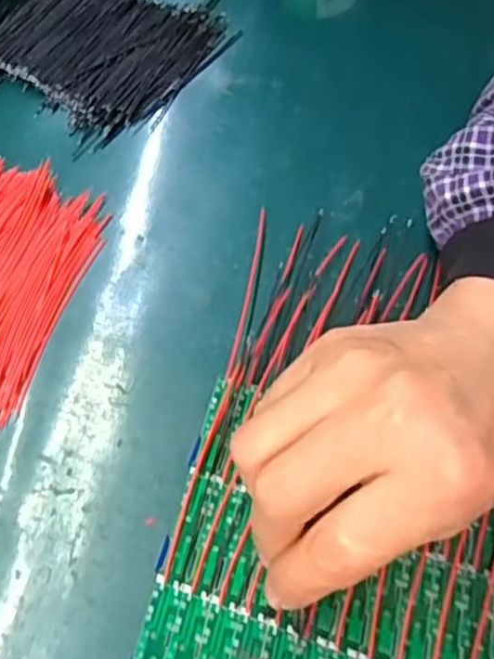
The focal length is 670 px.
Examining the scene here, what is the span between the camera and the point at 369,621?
273 millimetres

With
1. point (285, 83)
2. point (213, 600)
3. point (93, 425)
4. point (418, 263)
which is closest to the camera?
point (213, 600)

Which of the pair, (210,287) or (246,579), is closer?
(246,579)

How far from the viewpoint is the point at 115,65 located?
371 mm

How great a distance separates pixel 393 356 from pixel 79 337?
0.491 feet

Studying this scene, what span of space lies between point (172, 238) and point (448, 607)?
0.628 ft

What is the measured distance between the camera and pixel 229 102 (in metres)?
0.373

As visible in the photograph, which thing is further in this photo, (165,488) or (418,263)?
(418,263)

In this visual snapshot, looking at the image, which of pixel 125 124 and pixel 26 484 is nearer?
pixel 26 484

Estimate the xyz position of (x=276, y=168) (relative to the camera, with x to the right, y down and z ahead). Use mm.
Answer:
(16, -90, 361)

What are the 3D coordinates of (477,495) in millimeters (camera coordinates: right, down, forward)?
(65, 44, 214)

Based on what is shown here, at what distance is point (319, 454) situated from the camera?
0.226m

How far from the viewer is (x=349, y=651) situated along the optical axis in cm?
26.9

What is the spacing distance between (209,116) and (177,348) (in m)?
0.141

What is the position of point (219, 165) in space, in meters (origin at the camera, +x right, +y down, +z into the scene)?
(-0.016, -0.092, 0.359)

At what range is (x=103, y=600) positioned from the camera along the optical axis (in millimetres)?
280

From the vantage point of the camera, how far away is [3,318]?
0.308 metres

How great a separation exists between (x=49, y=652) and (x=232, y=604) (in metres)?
0.071

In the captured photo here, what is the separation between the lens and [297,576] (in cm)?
24.1

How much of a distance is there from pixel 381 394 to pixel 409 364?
2.0 centimetres

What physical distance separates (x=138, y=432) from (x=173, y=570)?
0.057 metres

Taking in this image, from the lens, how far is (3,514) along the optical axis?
28.7cm

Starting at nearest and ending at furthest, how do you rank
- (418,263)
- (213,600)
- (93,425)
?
(213,600), (93,425), (418,263)
